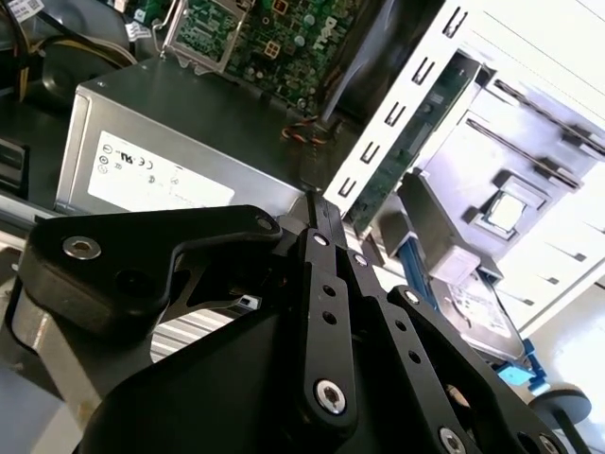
Pixel 293,26 is at a depth of 298 mm.
The camera depth at pixel 512,333 is 329 mm.
The distance from the camera to pixel 570,57 is 319 mm.
Looking at pixel 160,232 and pixel 239,158, the camera sits closer to pixel 160,232.
Pixel 160,229 lies at roughly 87 mm from the camera.
The camera sees pixel 255,89 at a depth of 328 mm.
Between pixel 255,89 and pixel 239,158, the distance is 142 mm.
